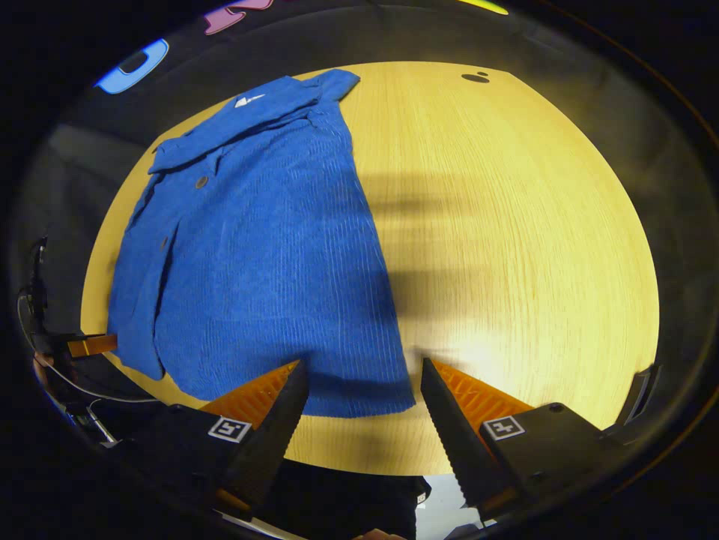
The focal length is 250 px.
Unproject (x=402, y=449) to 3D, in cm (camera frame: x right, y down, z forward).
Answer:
(3.2, 14.9, 12.8)

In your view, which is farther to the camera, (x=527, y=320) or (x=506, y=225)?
(x=506, y=225)

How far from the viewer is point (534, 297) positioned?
5.75 inches

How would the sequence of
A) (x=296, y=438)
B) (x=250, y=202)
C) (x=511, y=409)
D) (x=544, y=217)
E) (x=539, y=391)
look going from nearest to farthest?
(x=511, y=409), (x=539, y=391), (x=296, y=438), (x=544, y=217), (x=250, y=202)

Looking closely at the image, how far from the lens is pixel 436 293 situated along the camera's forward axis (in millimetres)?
163

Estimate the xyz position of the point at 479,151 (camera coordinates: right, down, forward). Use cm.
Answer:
(12.7, -14.3, 20.4)

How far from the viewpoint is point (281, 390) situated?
107mm

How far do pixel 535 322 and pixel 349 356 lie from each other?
5.50 inches

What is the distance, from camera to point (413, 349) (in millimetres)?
153

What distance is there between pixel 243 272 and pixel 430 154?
0.720ft

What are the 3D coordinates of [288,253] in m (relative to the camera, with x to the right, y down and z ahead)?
(-0.057, -0.016, 0.188)

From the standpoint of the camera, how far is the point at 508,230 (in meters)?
0.17

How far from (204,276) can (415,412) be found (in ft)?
0.73

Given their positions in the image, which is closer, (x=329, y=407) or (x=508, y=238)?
(x=329, y=407)

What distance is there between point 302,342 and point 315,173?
17.0 cm

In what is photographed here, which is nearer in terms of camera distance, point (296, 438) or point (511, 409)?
point (511, 409)

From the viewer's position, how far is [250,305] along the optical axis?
0.582ft

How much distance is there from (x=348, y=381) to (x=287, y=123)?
13.26 inches

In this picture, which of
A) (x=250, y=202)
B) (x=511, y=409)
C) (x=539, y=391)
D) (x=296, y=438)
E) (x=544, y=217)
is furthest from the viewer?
(x=250, y=202)

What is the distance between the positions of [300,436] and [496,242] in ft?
0.77

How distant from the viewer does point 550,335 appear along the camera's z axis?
0.13m

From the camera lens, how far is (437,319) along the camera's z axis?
0.16 meters

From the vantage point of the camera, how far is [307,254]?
18.4cm
